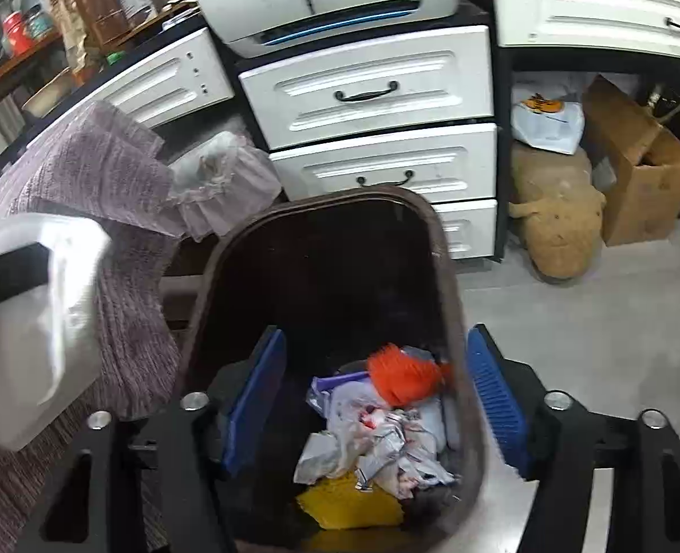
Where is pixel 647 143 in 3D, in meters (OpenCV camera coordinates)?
(0.678, -0.283, 0.517)

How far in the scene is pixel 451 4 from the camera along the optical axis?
0.390 metres

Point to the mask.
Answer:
[34, 327]

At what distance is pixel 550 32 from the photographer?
15.22 inches

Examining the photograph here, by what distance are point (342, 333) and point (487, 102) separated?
449mm

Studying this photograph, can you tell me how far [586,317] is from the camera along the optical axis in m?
0.678

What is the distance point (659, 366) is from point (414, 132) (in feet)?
2.483

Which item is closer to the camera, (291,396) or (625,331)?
(291,396)

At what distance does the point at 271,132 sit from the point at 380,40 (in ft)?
0.891

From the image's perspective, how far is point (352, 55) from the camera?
1.589ft

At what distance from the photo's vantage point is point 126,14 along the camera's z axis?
0.608m

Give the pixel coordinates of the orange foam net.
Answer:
(403, 379)

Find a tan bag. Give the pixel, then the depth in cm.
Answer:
[560, 224], 63.9 cm

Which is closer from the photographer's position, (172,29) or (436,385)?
(436,385)

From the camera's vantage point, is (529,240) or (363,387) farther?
(529,240)

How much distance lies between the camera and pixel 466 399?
17.7 centimetres

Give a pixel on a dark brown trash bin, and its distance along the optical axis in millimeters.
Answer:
(437, 241), 254 millimeters

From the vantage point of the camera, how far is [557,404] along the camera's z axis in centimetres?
6.8

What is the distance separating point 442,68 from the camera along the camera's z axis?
0.481 meters

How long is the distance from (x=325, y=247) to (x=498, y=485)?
566mm

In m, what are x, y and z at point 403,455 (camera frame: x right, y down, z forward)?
(0.063, 0.195, 0.342)
